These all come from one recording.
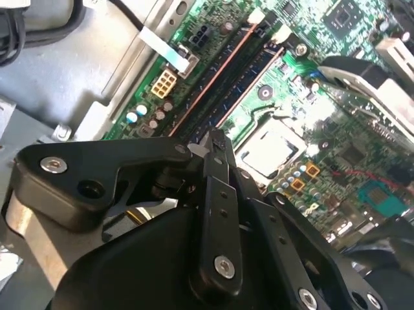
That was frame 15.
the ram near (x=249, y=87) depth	16.3 cm
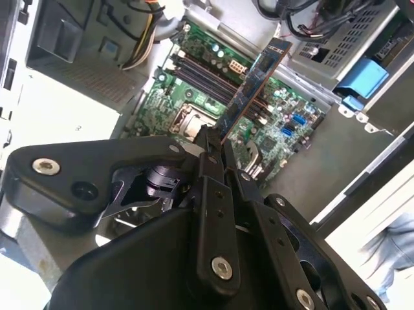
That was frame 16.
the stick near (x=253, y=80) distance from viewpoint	14.5 cm
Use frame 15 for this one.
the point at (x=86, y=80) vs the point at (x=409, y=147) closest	The point at (x=409, y=147)
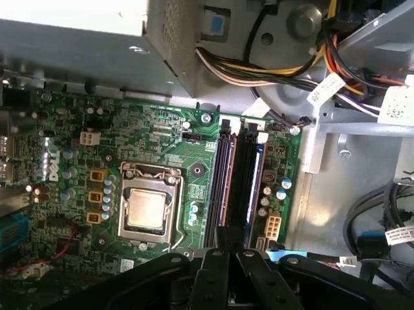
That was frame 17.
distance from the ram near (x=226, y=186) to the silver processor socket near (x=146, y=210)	7.1 cm
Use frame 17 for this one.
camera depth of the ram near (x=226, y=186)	19.8 cm
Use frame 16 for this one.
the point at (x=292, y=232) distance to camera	10.2 cm
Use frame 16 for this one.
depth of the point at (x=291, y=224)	10.3 cm
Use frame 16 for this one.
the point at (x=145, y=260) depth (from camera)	6.3 cm
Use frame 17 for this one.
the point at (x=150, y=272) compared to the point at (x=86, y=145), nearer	The point at (x=150, y=272)
